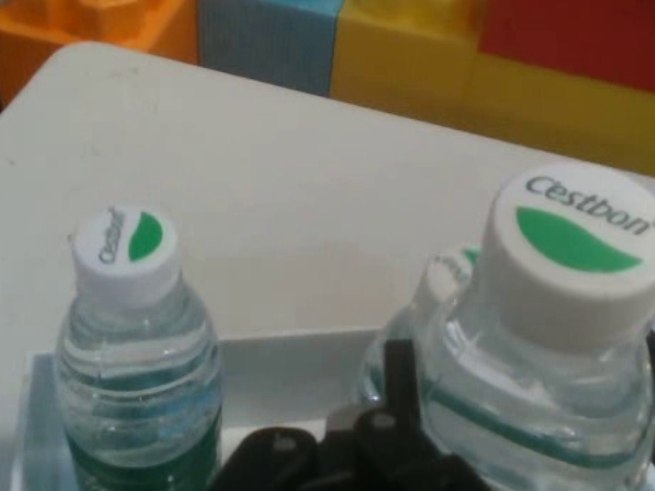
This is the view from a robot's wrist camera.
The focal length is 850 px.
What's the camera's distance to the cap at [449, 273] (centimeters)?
Depth: 27.4 centimeters.
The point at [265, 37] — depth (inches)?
It's about 36.7 inches away.
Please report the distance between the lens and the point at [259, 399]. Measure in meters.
About 0.423 meters from the camera.
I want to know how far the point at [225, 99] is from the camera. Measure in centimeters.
Depth: 61.9 centimeters.
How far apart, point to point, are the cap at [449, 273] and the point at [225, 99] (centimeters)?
Roughly 38.0 centimeters.
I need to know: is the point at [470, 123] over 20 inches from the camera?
yes
